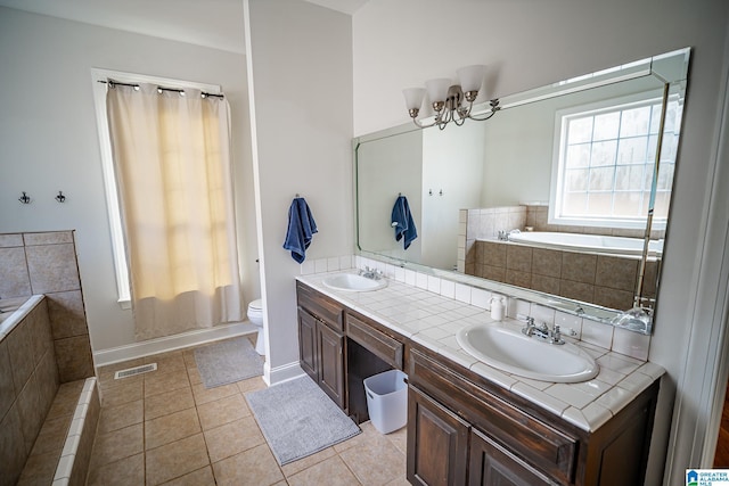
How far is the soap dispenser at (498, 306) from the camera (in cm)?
159.6
